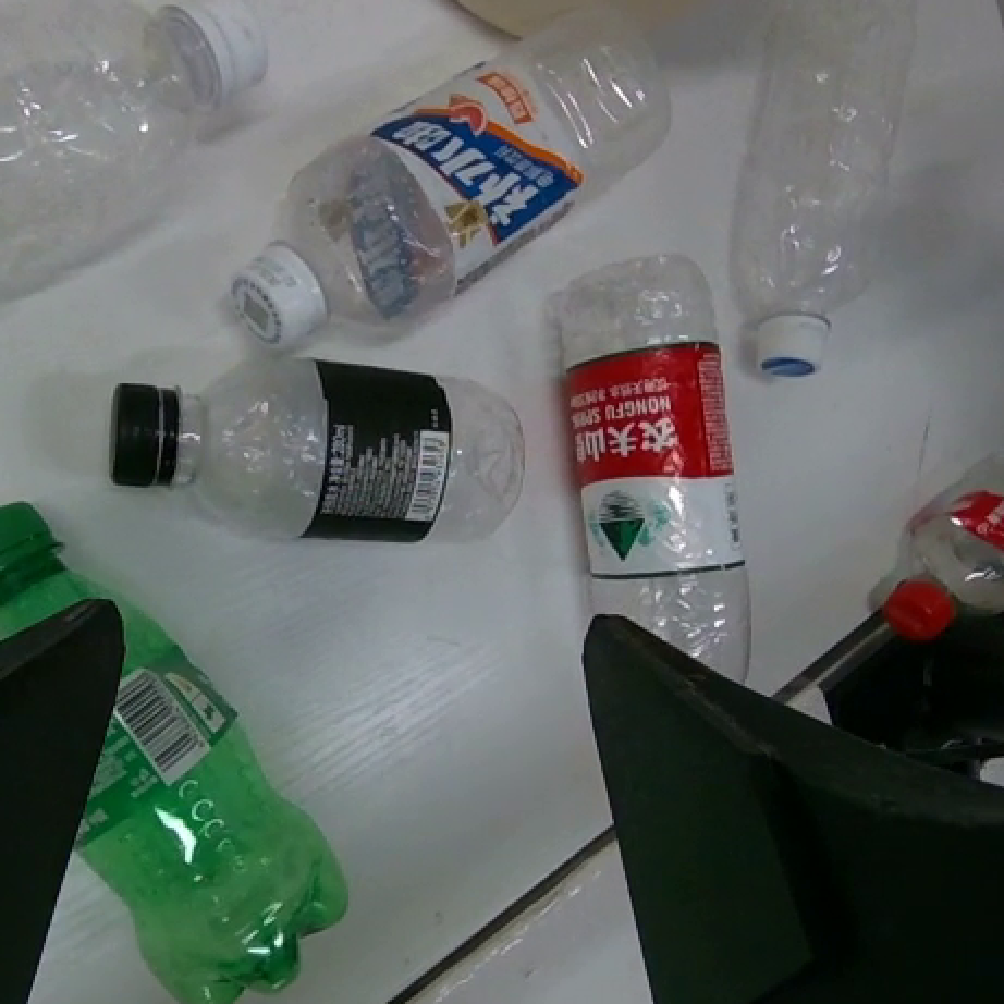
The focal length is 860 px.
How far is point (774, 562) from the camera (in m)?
0.445
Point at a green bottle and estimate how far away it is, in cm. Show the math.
Position in the image: (225, 872)
Edges: (0, 508), (285, 984)
Size in pixels = sqrt((285 - 0)^2 + (984 - 508)^2) = 555 px
True size: about 15.7 cm
Distance from the camera = focal length * true size / size in pixels = 860 * 15.7 / 555 = 24.3 cm
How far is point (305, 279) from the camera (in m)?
0.269
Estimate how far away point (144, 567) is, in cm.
28.8
